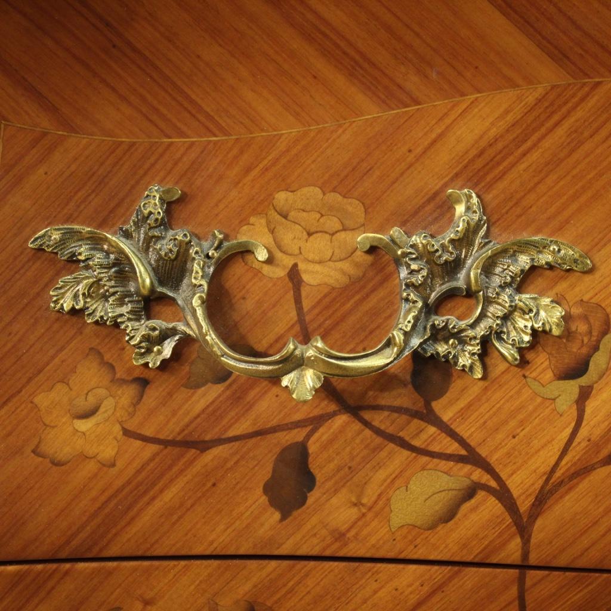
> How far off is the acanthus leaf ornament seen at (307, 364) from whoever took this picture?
41.3 centimetres
